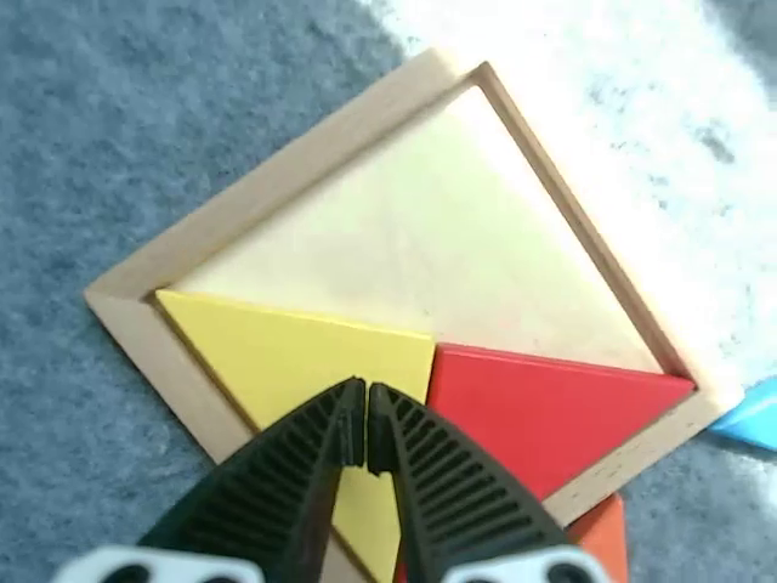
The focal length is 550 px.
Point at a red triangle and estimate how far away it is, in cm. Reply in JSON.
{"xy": [536, 406], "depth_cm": 14.0}
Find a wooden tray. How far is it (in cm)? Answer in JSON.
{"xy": [262, 186], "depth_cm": 13.2}
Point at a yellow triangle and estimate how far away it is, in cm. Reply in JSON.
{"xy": [287, 354], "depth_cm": 13.4}
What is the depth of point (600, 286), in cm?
14.8
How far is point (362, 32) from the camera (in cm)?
13.9
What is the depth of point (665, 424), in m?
0.14
